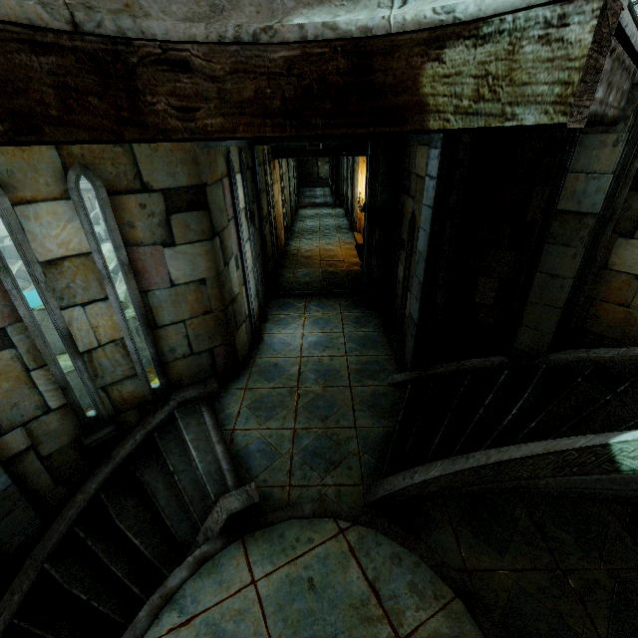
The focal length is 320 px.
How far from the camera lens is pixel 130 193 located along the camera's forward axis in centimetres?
399

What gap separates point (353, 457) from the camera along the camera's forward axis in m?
4.42

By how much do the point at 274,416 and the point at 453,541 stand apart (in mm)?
2866

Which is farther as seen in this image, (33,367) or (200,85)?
(33,367)

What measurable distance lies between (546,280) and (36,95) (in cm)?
463

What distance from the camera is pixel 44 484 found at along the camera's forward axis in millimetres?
4422

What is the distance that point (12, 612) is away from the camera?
4016 millimetres

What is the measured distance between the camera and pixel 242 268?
20.0ft

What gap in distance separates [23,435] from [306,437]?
3.66 m

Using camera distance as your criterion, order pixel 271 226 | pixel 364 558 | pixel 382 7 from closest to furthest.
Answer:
pixel 382 7 → pixel 364 558 → pixel 271 226

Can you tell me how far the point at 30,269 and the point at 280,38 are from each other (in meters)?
3.86

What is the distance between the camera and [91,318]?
427 centimetres

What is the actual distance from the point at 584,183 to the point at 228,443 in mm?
5343

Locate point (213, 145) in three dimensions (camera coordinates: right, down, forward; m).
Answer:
(-1.52, -2.52, 4.62)

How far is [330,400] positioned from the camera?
5.41 meters

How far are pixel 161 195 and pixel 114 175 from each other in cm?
54

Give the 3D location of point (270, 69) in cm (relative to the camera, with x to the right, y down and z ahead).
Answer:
(-26, -132, 169)

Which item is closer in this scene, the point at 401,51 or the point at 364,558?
the point at 401,51

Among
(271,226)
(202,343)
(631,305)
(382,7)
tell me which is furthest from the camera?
(271,226)

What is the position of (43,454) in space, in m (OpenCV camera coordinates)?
(-3.74, 1.83, 4.33)

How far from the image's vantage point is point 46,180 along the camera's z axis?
3514mm

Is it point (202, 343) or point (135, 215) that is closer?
point (135, 215)

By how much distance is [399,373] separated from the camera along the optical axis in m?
5.99
